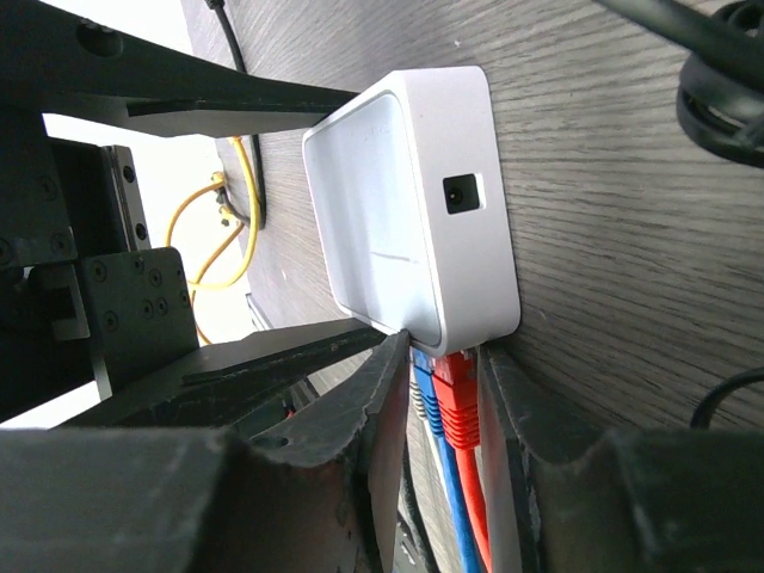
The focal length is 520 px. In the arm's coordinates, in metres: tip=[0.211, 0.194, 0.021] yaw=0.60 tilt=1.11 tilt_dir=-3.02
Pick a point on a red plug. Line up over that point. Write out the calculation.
Red plug: at (461, 400)
Going straight down, the gripper lands at: (443, 346)
Offset right in the image ≈ 0.010 m
Offset up in the image ≈ -0.012 m
Image right, in the arm's axes = (cos(yaw), sin(yaw)) = (cos(0.60), sin(0.60)) = (0.825, 0.565)
Image up, in the arm's axes = (-sin(yaw), cos(yaw)) = (-0.565, 0.825)
Move = offset right × image right + offset up × image up = 0.010 × (0.825, 0.565) + (-0.012) × (-0.565, 0.825) = (0.015, -0.004) m
Target = tip + move = (0.211, 0.194) + (0.015, -0.004) = (0.226, 0.190) m
Length of the move = √(0.015² + (-0.004)²) = 0.016 m
Lined up to begin with (within 0.02 m)? 0.016 < 0.02, so yes
